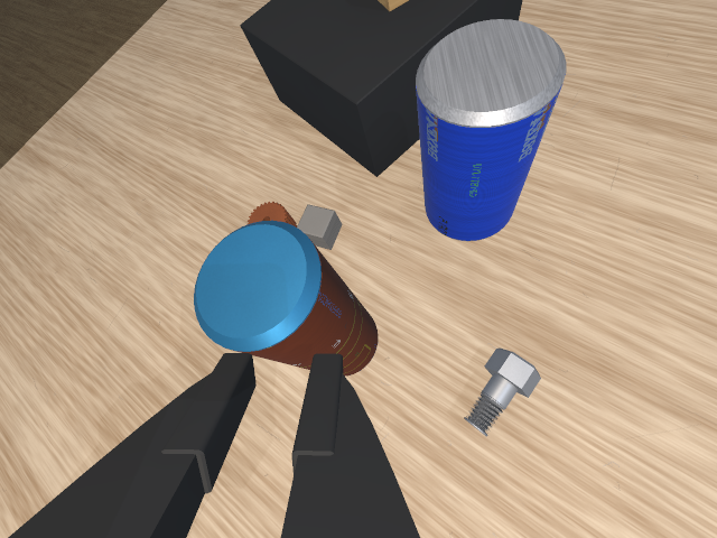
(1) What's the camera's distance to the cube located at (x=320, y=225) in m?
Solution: 0.257 m
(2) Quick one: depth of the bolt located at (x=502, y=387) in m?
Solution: 0.194 m
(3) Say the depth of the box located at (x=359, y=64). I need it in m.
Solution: 0.233 m
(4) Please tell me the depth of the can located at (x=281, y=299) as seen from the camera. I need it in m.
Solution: 0.118 m
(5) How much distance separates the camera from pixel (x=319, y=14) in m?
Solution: 0.264 m
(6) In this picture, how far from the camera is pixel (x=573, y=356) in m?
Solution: 0.209 m
